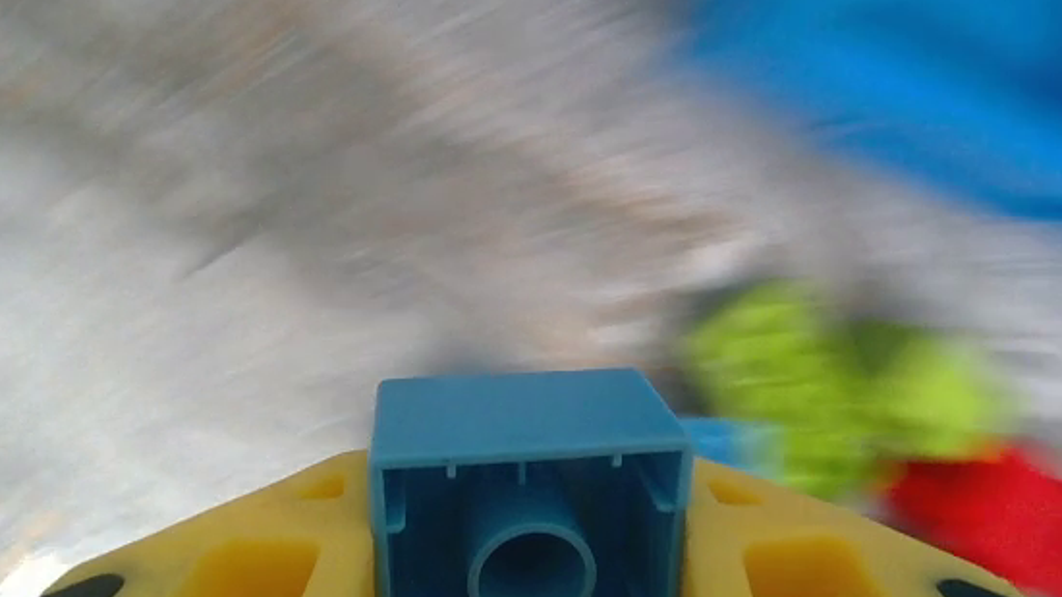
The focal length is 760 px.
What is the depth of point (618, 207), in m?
0.20
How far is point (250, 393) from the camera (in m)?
0.17
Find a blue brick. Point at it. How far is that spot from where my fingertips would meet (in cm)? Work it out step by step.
Where the fingertips would meet: pixel (526, 502), depth: about 9.3 cm
Blue brick: pixel (530, 491), depth: about 7.5 cm
Forward = object depth - fingertip depth = 7.5 - 9.3 = -1.8 cm
Right of the fingertips: about 0.0 cm
Down from the fingertips: about -0.8 cm
Straight-line distance = sqrt(forward^2 + right^2 + down^2) = sqrt((-1.8)^2 + 0.0^2 + (-0.8)^2) = 2.0 cm
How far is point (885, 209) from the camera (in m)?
0.23
